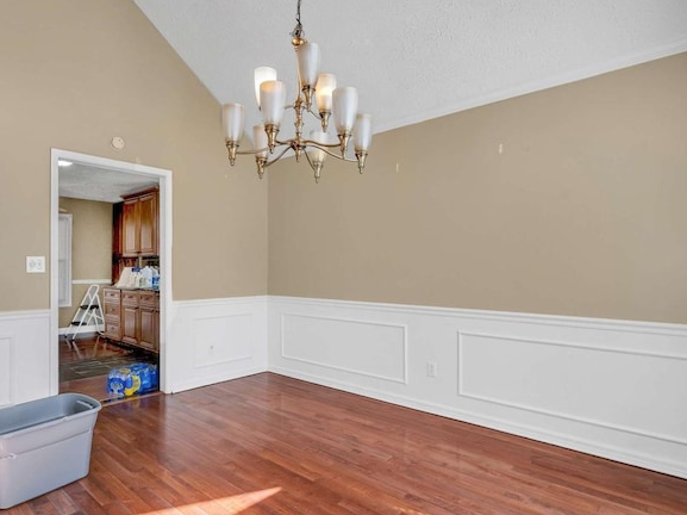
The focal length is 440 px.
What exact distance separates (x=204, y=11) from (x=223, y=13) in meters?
0.19

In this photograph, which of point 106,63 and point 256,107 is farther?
point 256,107

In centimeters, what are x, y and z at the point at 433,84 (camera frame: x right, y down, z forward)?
(69, -133, 345)

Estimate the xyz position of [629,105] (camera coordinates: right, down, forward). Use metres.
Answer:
(1.76, -0.93, 2.78)

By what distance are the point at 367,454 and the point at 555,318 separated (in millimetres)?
1551

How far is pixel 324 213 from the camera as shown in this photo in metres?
4.44

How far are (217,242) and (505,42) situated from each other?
3076mm

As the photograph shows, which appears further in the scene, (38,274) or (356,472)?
(38,274)

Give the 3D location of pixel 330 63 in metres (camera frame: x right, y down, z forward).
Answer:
(-0.11, -1.58, 3.67)

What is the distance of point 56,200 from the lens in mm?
3454

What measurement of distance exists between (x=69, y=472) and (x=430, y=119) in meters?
3.44

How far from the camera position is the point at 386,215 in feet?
12.9

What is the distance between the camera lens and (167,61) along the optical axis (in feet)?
13.6

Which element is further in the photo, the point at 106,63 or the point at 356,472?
the point at 106,63

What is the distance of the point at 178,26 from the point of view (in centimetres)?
397

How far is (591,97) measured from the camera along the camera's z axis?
9.59 ft

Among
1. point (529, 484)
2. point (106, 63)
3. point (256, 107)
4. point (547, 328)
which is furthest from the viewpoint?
point (256, 107)

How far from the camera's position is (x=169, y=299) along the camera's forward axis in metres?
4.15

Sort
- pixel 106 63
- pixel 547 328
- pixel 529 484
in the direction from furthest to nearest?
pixel 106 63, pixel 547 328, pixel 529 484

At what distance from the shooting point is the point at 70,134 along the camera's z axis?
3502 mm

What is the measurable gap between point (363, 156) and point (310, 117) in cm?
218

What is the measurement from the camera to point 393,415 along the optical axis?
140 inches

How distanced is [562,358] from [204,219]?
3354mm
